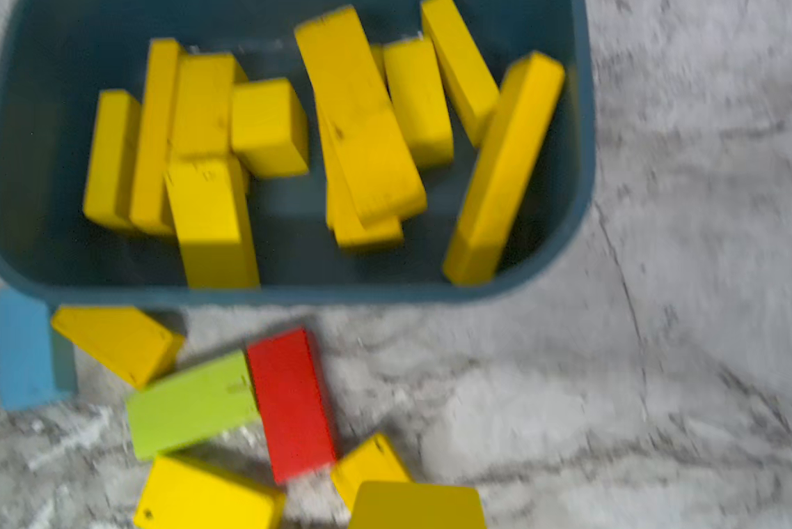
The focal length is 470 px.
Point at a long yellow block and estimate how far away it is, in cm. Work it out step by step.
Pixel: (106, 197)
Opposite edges: (107, 227), (116, 90)
Size in pixels = sqrt((116 - 107)^2 + (227 - 90)^2) = 137 px
True size ≈ 6.4 cm
Depth = focal length * true size / size in pixels = 470 * 6.4 / 137 = 22.0 cm
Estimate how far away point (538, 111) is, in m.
0.188
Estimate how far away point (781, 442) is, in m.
0.207
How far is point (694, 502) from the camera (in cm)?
20.5
